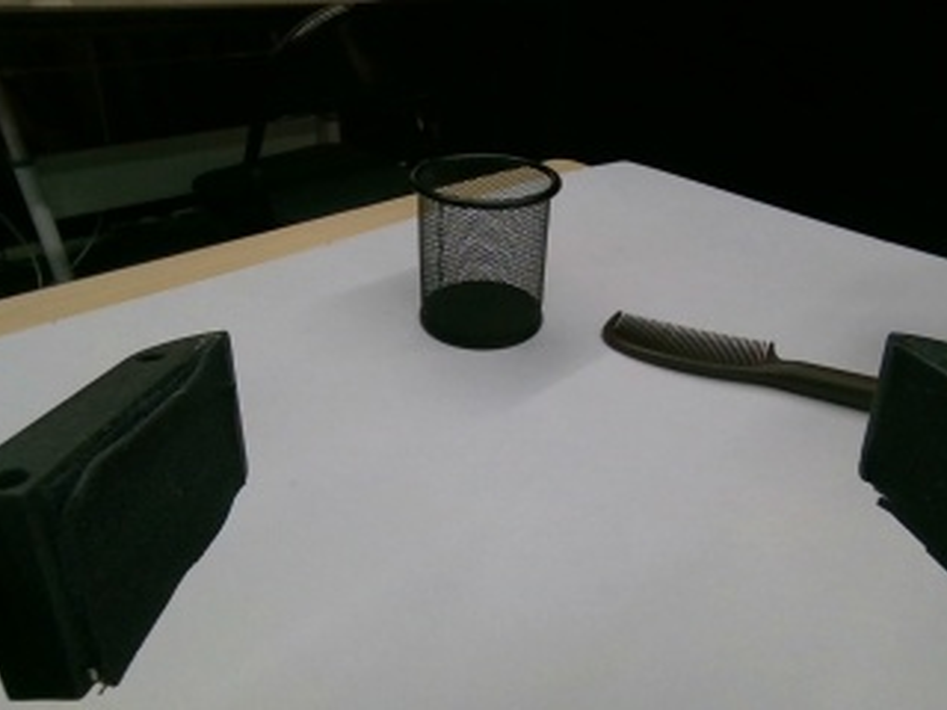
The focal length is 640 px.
Judging from the image, the cup is about 126 millimetres long.
